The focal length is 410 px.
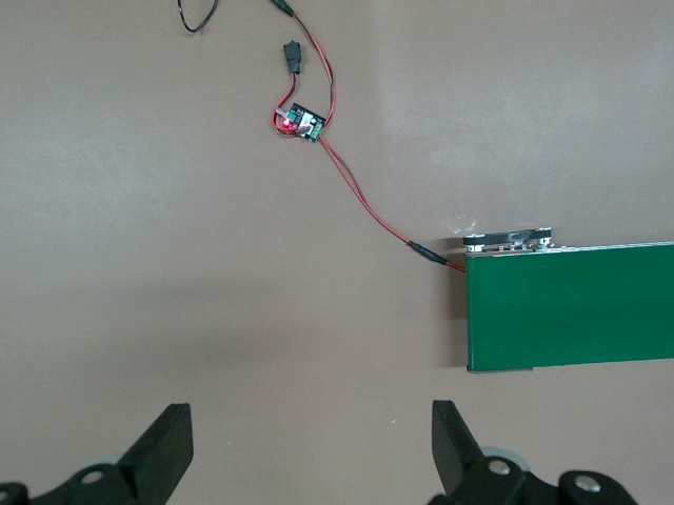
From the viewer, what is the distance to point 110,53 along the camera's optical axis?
1.773 feet

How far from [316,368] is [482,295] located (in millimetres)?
258

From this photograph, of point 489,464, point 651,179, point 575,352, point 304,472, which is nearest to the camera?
point 489,464

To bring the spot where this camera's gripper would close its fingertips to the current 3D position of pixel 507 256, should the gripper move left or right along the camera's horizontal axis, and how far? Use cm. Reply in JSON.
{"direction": "right", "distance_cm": 21.6}

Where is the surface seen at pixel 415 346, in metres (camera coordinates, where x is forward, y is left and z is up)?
(0.591, -0.109, -0.130)

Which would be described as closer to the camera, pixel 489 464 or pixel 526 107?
pixel 489 464

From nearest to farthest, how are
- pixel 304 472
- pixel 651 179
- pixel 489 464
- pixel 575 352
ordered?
pixel 489 464 → pixel 575 352 → pixel 651 179 → pixel 304 472

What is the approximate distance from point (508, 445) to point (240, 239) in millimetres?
502

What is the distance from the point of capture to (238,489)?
627 mm

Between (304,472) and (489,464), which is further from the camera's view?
(304,472)

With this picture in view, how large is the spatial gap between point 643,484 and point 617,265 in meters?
0.37

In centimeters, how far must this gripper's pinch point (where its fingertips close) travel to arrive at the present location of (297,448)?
50.9

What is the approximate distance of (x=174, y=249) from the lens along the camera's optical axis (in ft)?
1.89

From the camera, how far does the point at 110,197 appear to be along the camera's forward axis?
0.57 meters

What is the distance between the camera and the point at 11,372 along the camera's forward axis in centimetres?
60.5

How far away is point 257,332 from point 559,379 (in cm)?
44.8

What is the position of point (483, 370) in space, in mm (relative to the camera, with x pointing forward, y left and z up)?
(523, -185, -146)

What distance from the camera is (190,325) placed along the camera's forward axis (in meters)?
0.59

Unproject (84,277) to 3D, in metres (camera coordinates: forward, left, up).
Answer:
(0.584, 0.368, -0.029)

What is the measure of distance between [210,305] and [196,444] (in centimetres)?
22.0

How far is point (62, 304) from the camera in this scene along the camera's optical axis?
59.0cm

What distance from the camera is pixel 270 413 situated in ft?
2.00

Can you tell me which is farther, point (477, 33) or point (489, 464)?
point (477, 33)

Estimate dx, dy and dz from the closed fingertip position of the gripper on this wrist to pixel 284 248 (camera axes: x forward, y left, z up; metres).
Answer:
(0.410, 0.067, 0.074)

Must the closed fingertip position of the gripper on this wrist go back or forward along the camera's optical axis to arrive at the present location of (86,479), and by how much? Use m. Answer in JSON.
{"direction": "back", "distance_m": 0.063}

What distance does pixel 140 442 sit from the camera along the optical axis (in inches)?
4.78

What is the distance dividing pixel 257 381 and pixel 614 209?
56.2 cm
